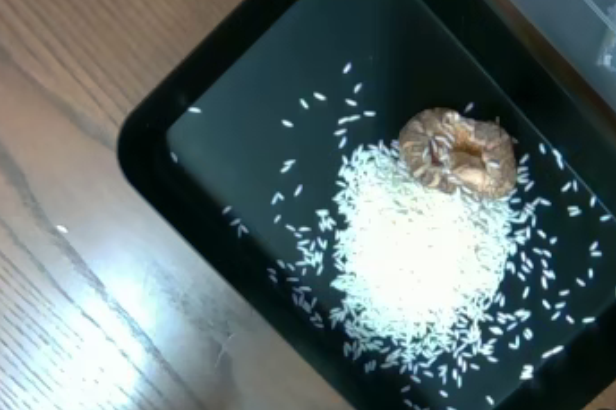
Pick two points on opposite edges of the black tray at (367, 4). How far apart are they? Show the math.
Actual span ~ 27.9 cm
Edge pixels: (235, 13), (604, 385)
Span in pixels = sqrt((604 - 235)**2 + (385 - 13)**2) = 524 px
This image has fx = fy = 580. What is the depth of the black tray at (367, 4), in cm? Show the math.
Depth = focal length * actual span / span in pixels = 580 * 27.9 / 524 = 30.9 cm
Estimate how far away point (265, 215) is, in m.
0.327
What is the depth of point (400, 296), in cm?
33.2
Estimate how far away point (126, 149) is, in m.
0.292
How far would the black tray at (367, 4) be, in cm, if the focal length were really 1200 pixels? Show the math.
Depth = focal length * actual span / span in pixels = 1200 * 27.9 / 524 = 63.9 cm
